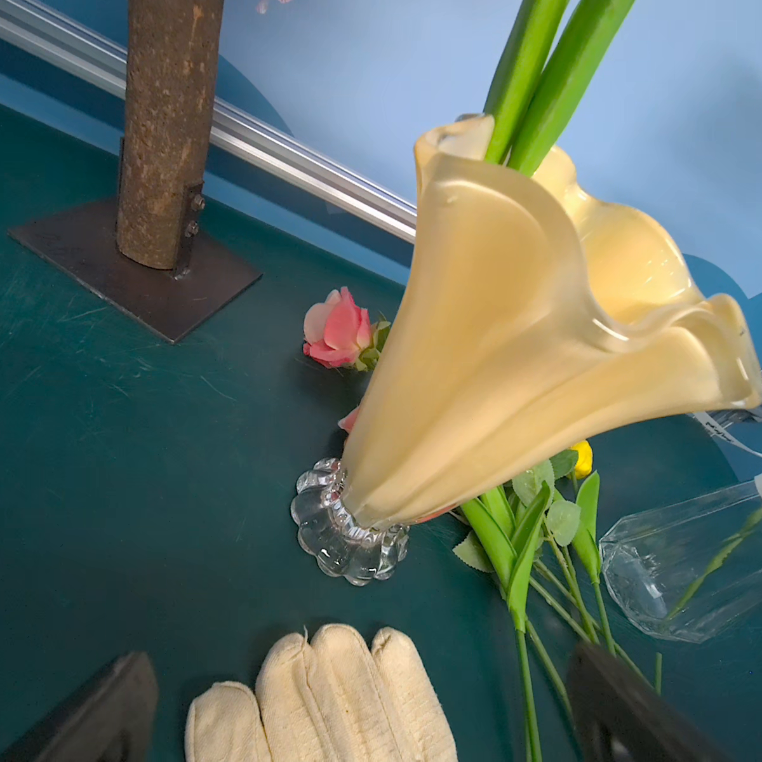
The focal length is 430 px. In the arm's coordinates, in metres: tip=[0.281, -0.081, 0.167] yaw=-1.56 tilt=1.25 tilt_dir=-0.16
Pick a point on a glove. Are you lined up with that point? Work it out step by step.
Glove: pixel (342, 702)
Where the gripper would land, going straight down: (220, 735)
Gap right in the picture ≈ 0.060 m
Gap up in the picture ≈ 0.015 m
Picture right, in the arm's axes = (cos(yaw), sin(yaw)) = (cos(-1.56), sin(-1.56)) = (0.011, -1.000)
Picture up, in the arm's axes = (-sin(yaw), cos(yaw)) = (1.000, 0.011)
Move = gap right × picture right + gap up × picture up = 0.060 × (0.011, -1.000) + 0.015 × (1.000, 0.011) = (0.016, -0.060) m
New position = tip + move = (0.281, -0.081) + (0.016, -0.060) = (0.297, -0.141) m
Distance to move = √(0.016² + (-0.060)²) = 0.062 m
Lined up (within 0.02 m)? 0.062 ≥ 0.02, so no
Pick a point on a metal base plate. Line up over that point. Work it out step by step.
Metal base plate: pixel (169, 303)
Where the gripper would land, going straight down: (220, 735)
Gap right in the picture ≈ -0.094 m
Gap up in the picture ≈ 0.255 m
Picture right, in the arm's axes = (cos(yaw), sin(yaw)) = (cos(-1.56), sin(-1.56)) = (0.011, -1.000)
Picture up, in the arm's axes = (-sin(yaw), cos(yaw)) = (1.000, 0.011)
Move = gap right × picture right + gap up × picture up = -0.094 × (0.011, -1.000) + 0.255 × (1.000, 0.011) = (0.254, 0.097) m
New position = tip + move = (0.281, -0.081) + (0.254, 0.097) = (0.535, 0.016) m
Distance to move = √(0.254² + 0.097²) = 0.272 m
Already lined up (within 0.02 m)? 0.272 ≥ 0.02, so no
